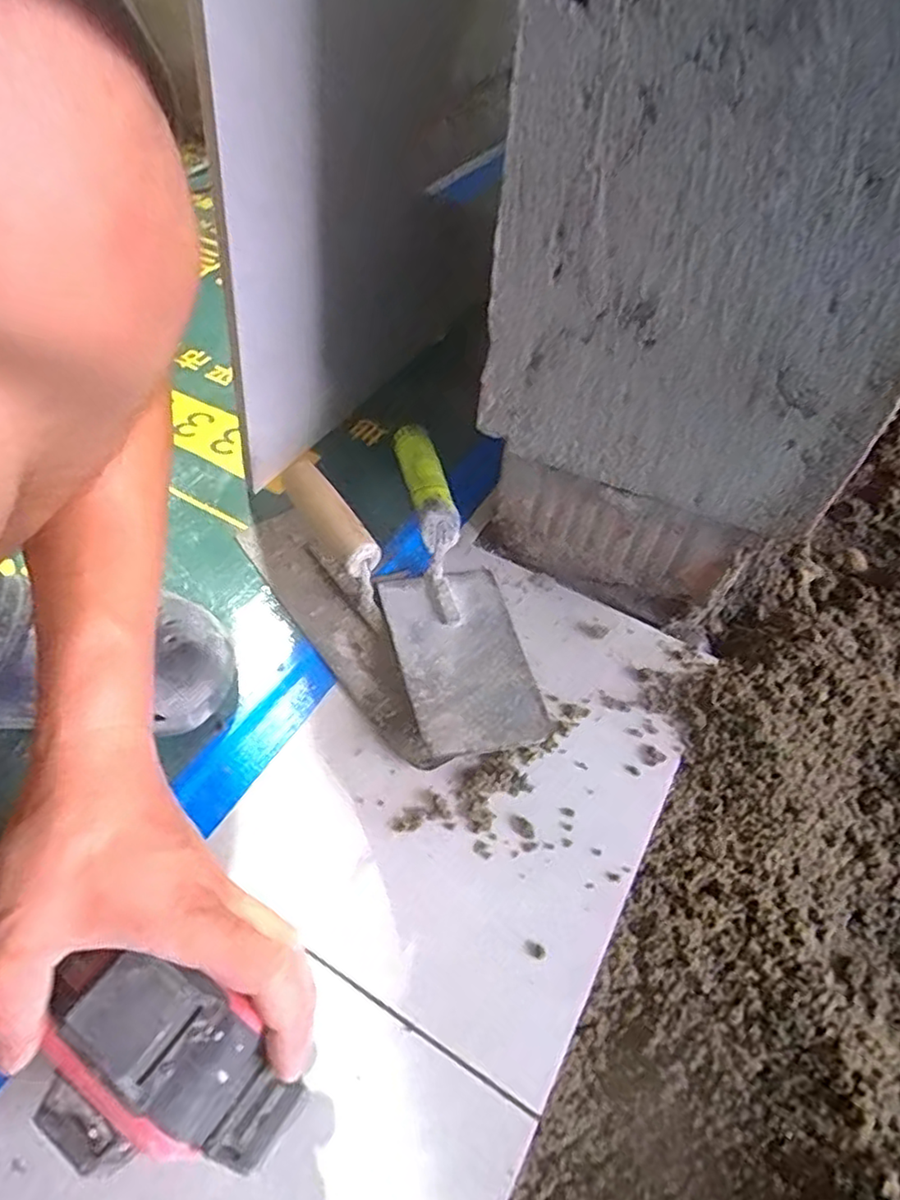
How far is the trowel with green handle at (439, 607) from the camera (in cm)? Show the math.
Edges: (396, 433), (514, 749)
Physical span ≈ 26.1 cm
Span in pixels = √((514 - 396)² + (749 - 433)²) = 337 px
Focal length ≈ 650 px
Distance = focal length · physical span / span in pixels = 650 · 26.1 / 337 = 50.3 cm
